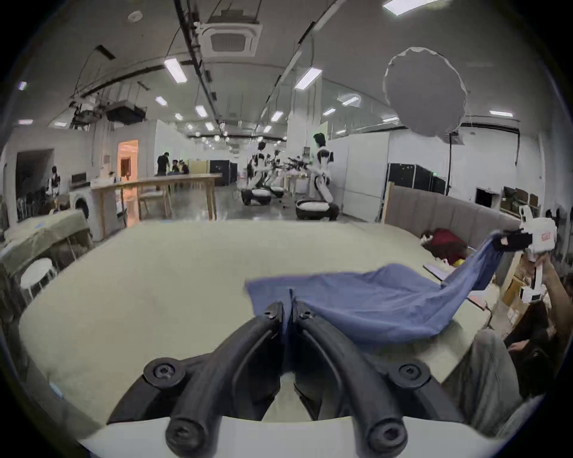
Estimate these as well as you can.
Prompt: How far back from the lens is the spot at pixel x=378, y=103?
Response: 605.2 centimeters

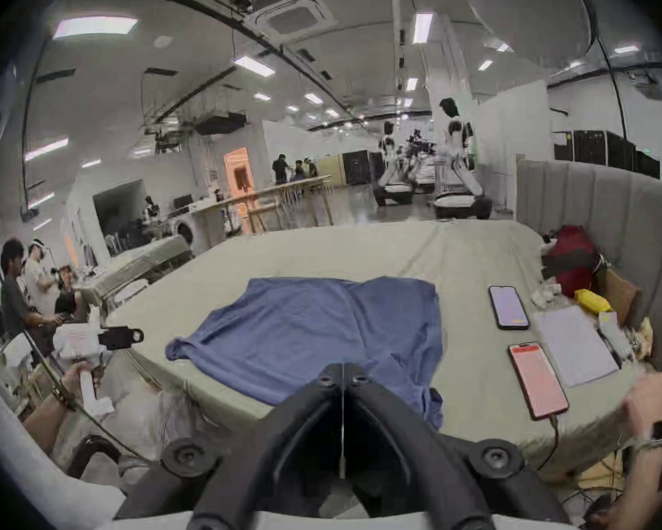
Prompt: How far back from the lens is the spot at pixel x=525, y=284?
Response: 45.7 centimeters

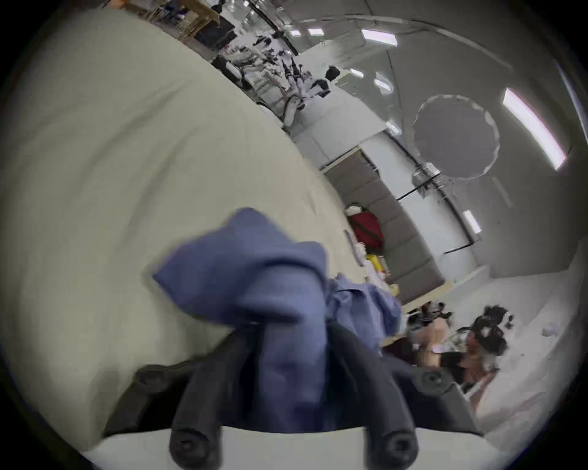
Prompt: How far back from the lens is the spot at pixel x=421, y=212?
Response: 516.2 centimeters

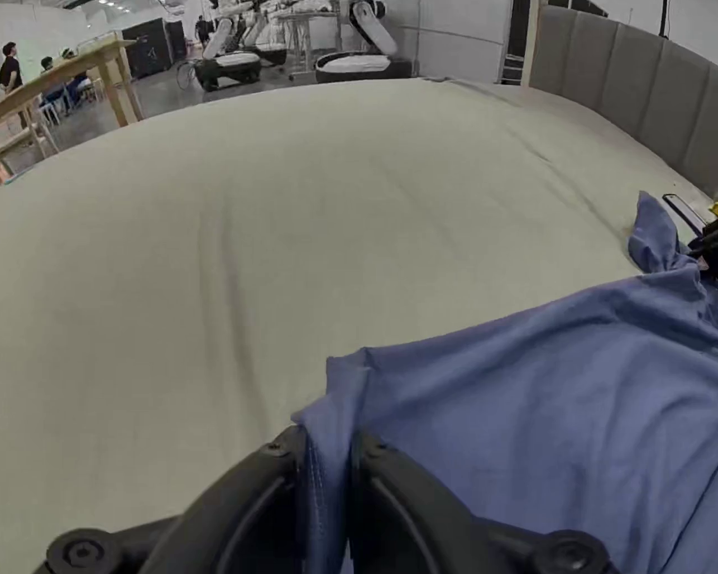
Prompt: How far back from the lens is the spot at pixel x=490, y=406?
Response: 15.8 centimeters

